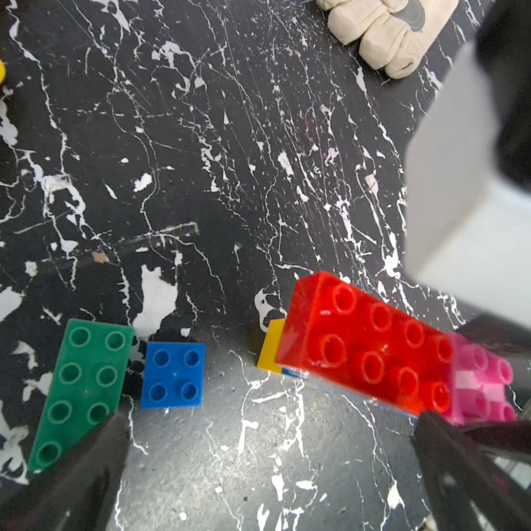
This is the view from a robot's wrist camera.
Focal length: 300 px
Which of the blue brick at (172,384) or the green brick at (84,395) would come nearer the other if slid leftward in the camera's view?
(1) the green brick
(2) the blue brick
2
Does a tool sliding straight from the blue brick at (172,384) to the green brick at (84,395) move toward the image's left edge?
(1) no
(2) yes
2
